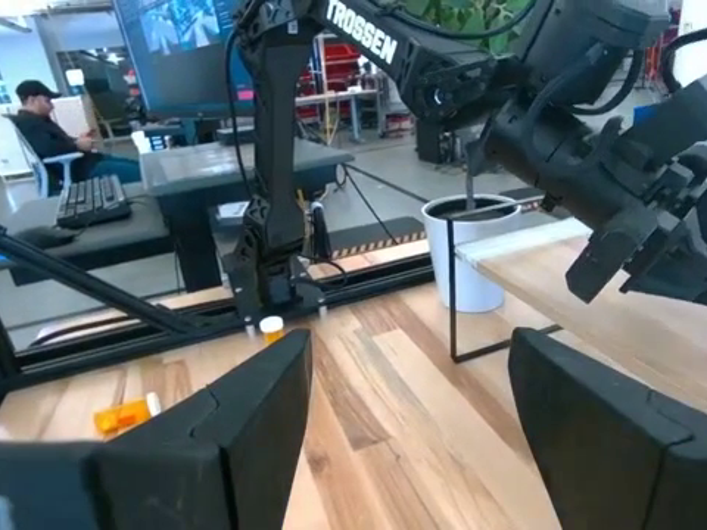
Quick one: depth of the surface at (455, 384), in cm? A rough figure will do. 53 cm
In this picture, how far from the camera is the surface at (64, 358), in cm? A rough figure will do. 64 cm
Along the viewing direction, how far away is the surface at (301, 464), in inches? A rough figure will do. 18 in
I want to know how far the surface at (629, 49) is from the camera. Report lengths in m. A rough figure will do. 0.29 m
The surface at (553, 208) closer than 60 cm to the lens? yes
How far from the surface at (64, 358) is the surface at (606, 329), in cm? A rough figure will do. 65 cm
